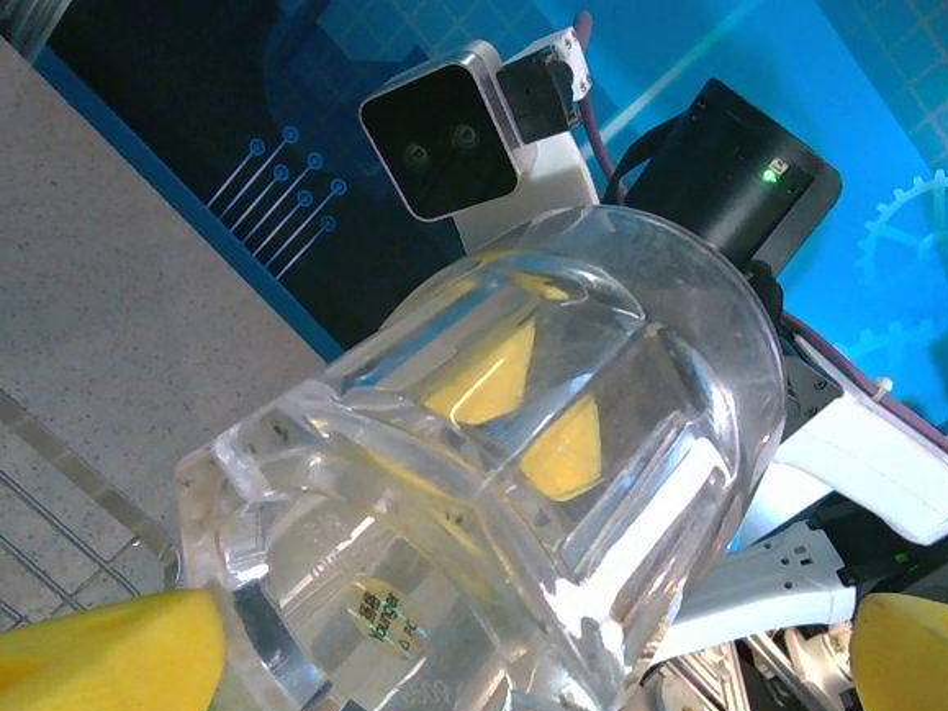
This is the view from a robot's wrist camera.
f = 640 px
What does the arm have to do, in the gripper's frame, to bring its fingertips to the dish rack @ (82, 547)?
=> 27.6 centimeters left, 18.7 centimeters down and 22.8 centimeters forward
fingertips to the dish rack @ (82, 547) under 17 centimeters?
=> No
